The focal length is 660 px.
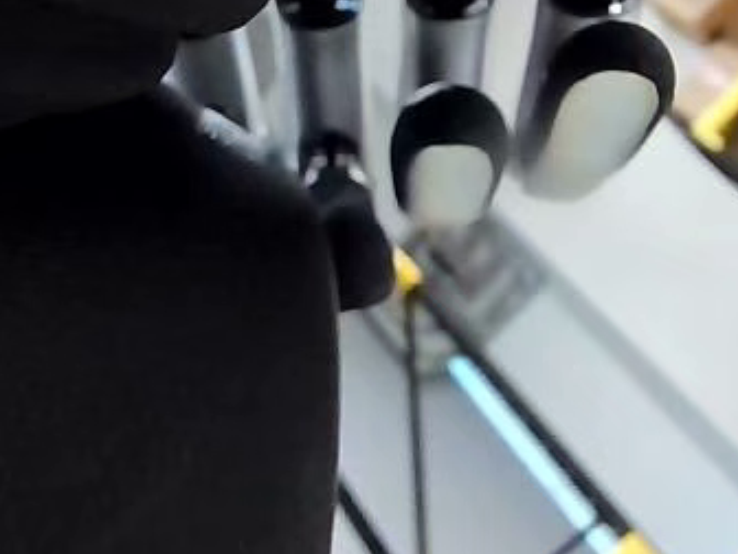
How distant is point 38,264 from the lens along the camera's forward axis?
0.066 metres

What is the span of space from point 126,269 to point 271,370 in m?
0.020

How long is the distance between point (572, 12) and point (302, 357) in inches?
3.10

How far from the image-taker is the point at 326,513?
0.080 metres

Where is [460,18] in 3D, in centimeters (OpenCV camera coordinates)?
(1.7, -4.8, 12.0)

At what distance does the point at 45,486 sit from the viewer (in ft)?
0.202

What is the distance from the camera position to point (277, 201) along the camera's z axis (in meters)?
0.083

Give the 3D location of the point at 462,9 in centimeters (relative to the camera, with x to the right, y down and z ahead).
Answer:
(1.7, -4.9, 11.9)

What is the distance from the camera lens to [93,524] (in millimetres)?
63

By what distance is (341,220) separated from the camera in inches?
5.01

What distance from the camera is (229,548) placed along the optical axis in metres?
0.070

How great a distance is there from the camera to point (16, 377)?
0.063 metres

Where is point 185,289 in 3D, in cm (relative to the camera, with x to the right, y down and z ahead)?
(-2.0, 0.1, 7.3)

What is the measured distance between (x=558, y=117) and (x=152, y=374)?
0.101m

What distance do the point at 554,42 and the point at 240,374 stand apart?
0.091 metres

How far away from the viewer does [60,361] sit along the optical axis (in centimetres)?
6.5

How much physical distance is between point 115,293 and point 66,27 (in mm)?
28
